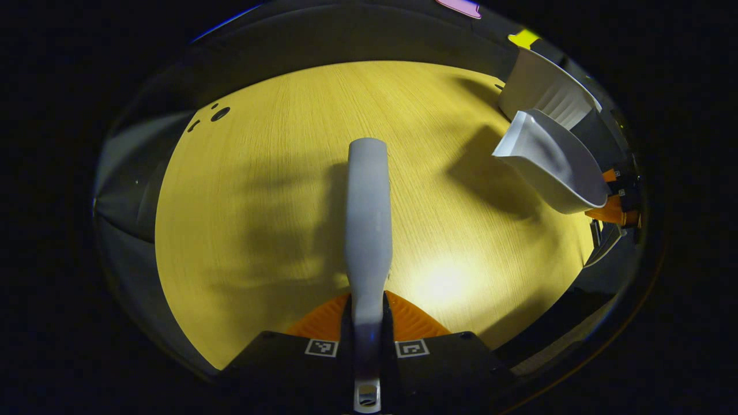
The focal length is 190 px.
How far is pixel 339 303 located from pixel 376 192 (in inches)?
3.76

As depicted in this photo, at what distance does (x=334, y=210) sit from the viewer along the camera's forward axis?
0.195 meters

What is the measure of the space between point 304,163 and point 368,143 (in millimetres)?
100

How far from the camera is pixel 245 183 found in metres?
0.201

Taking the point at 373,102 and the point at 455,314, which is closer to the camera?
the point at 455,314

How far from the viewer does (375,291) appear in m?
0.106

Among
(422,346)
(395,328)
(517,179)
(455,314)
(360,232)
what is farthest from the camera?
(517,179)

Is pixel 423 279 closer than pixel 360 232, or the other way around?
pixel 360 232

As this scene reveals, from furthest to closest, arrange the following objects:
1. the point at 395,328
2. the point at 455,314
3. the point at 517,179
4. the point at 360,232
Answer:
1. the point at 517,179
2. the point at 455,314
3. the point at 360,232
4. the point at 395,328

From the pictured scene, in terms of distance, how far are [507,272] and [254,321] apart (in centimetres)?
32.9

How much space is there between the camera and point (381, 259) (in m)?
0.116

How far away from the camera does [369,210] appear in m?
0.126

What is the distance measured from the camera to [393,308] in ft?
0.359

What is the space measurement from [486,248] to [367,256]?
169 mm

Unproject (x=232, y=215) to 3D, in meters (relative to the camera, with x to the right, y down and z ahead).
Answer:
(-0.171, 0.007, 0.187)

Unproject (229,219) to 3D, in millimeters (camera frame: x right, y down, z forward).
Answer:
(-175, 13, 185)

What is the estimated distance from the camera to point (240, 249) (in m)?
0.175

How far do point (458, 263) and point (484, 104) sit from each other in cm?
40.5

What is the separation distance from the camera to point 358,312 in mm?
100

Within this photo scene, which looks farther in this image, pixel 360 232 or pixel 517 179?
pixel 517 179

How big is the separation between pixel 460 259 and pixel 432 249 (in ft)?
0.132

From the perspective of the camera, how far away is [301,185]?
201mm

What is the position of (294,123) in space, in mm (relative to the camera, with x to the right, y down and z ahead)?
(-111, -149, 233)
